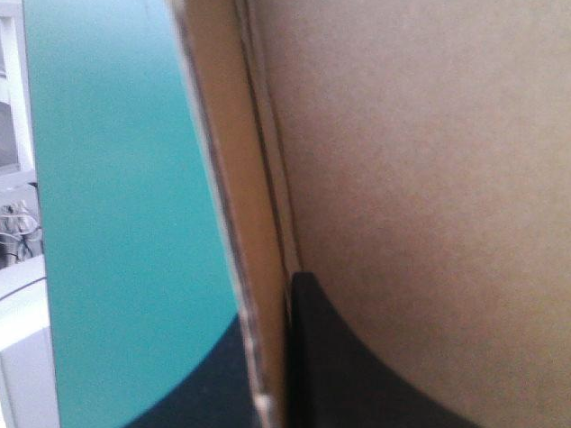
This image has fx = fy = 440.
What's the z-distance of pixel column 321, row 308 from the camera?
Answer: 9.7 centimetres
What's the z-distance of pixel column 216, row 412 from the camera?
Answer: 6.4 centimetres
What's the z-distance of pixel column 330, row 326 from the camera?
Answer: 9.0 centimetres
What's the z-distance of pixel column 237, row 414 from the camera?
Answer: 6.3 centimetres
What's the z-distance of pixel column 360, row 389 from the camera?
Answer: 6.9 centimetres
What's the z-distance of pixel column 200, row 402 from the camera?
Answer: 6.6 centimetres
